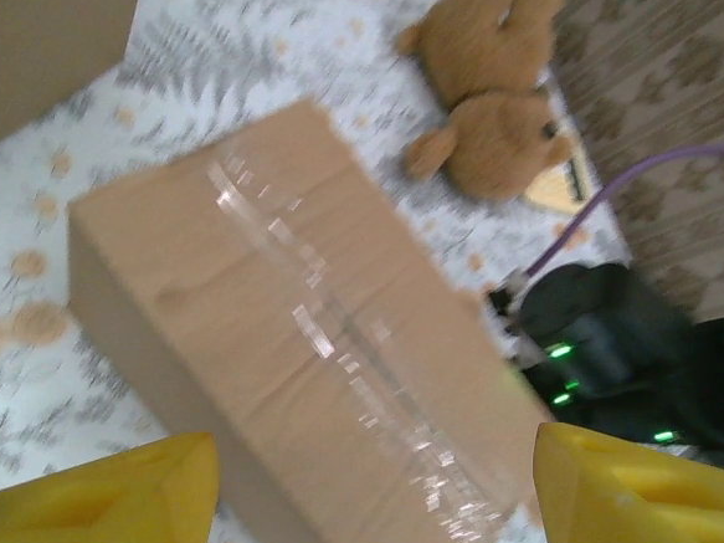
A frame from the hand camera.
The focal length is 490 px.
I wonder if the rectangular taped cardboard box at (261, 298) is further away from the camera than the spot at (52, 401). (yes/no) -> No.
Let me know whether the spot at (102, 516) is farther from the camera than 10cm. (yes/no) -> No.
